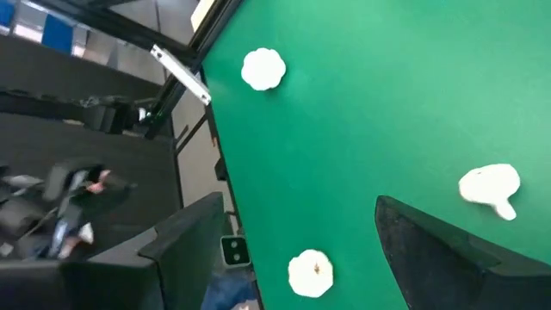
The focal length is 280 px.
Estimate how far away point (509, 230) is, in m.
0.203
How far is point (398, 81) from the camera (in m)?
0.283
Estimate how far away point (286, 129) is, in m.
0.390
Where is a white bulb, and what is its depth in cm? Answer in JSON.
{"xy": [311, 267], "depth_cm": 28.1}
